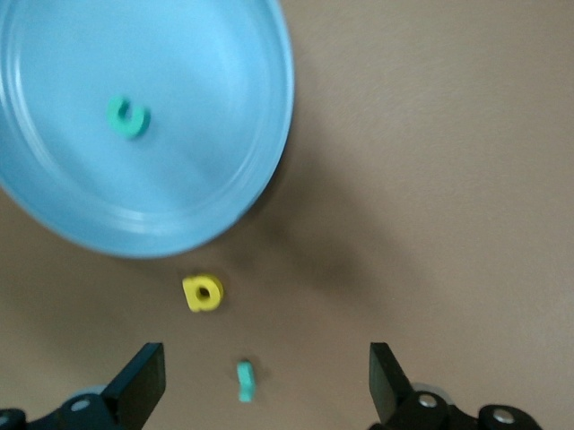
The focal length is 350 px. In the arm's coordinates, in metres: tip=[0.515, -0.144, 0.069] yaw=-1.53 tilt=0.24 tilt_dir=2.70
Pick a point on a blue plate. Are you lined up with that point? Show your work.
Blue plate: at (204, 63)
Where the gripper would land: (287, 276)
Gap right in the picture ≈ -0.045 m
Gap up in the picture ≈ 0.137 m
Picture right, in the arm's axes = (cos(yaw), sin(yaw)) = (cos(-1.53), sin(-1.53)) = (0.041, -0.999)
Picture up, in the arm's axes = (-sin(yaw), cos(yaw)) = (0.999, 0.041)
Move = gap right * picture right + gap up * picture up = -0.045 * (0.041, -0.999) + 0.137 * (0.999, 0.041) = (0.135, 0.051) m
Target = tip + move = (0.515, -0.144) + (0.135, 0.051) = (0.650, -0.093) m
Distance to move = sqrt(0.135^2 + 0.051^2) = 0.144 m
Lined up (within 0.02 m)? 0.144 >= 0.02, so no
